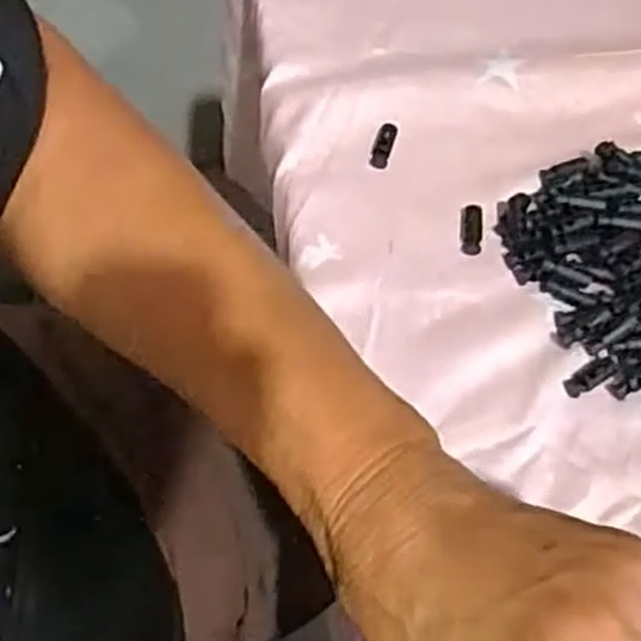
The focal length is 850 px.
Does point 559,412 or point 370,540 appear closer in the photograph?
point 370,540

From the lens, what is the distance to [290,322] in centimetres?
28.6

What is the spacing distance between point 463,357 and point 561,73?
18.4 centimetres

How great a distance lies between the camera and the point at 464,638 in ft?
0.746

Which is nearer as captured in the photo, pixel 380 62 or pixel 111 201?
pixel 111 201

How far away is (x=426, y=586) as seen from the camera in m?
0.236

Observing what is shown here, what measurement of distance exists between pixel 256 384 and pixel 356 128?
20.3cm

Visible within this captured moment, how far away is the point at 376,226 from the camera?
41.3cm

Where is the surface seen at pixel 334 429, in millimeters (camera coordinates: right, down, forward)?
(5, 34, 265)

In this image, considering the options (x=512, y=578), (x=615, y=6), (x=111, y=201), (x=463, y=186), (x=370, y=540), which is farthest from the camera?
(x=615, y=6)

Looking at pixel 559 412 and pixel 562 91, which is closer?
pixel 559 412

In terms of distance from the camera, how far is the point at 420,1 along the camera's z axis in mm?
488

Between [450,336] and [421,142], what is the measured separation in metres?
0.110

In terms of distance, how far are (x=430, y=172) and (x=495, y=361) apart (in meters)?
0.106

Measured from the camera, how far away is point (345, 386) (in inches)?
10.90

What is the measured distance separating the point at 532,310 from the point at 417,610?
0.192 meters

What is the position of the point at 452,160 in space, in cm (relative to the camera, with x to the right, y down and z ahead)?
(6.8, -8.2, 42.8)

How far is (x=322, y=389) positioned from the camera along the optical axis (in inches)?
10.74

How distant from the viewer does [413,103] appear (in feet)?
1.456

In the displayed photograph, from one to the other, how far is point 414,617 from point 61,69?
23.0 centimetres

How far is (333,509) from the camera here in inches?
10.19

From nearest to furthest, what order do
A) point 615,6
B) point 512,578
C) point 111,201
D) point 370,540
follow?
point 512,578 → point 370,540 → point 111,201 → point 615,6

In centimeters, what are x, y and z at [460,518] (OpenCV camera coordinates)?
(4.0, 5.7, 24.4)
